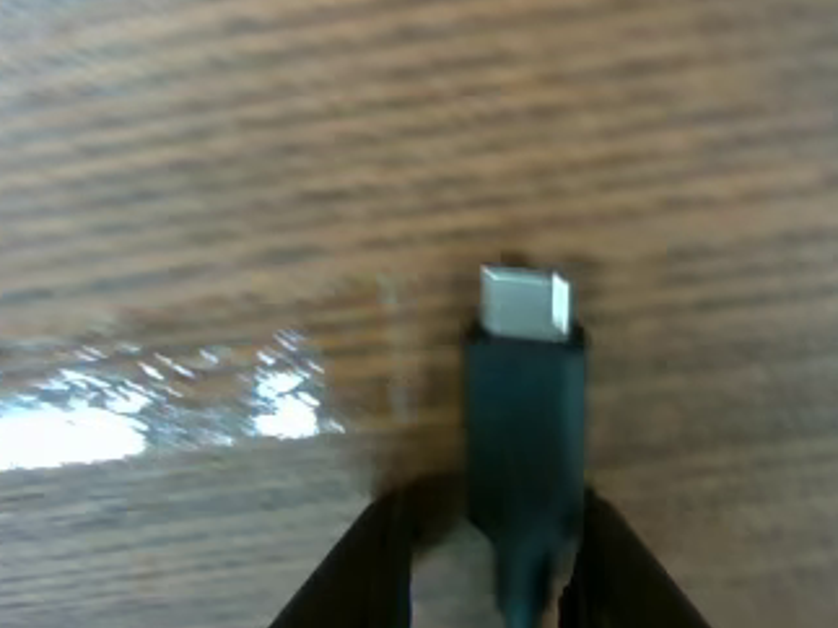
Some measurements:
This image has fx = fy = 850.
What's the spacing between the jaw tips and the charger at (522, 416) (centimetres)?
1.9 cm
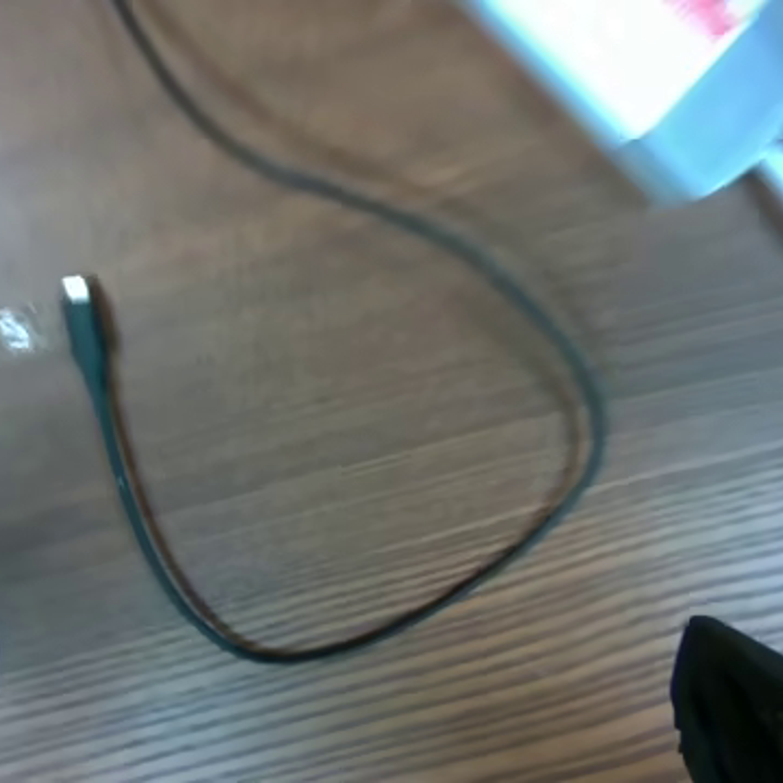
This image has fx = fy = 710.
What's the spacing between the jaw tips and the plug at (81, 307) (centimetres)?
18.2 cm
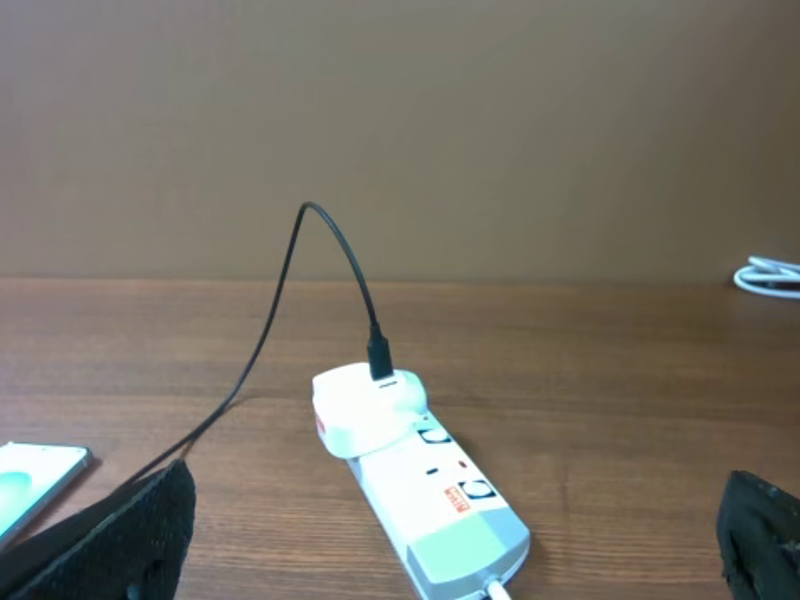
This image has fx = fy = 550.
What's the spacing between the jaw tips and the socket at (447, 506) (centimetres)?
22.2 cm
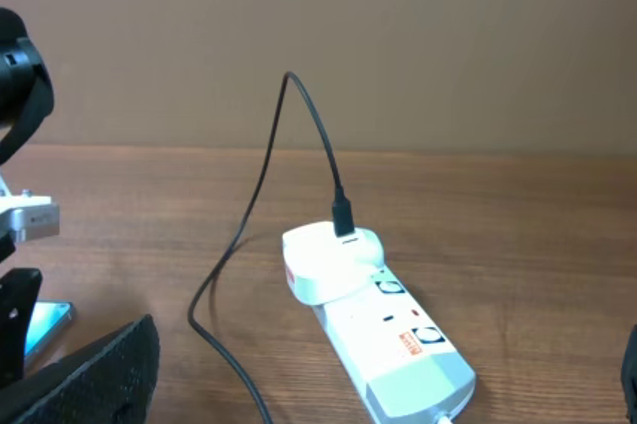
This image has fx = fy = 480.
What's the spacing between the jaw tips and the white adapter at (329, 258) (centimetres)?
24.6 cm
